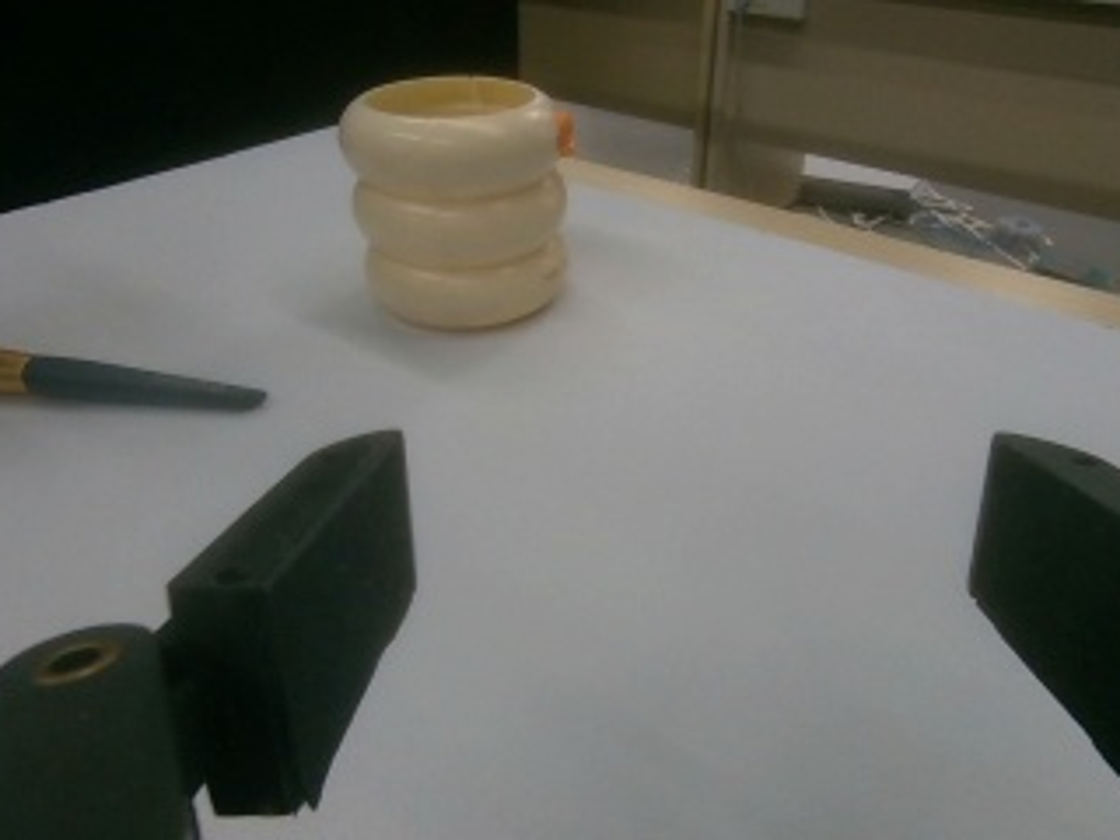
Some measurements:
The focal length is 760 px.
Looking at the cup at x=456, y=141, how wide is it? Roughly is fine. Tell me briefly.
The width of the cup at x=456, y=141 is 96 mm.
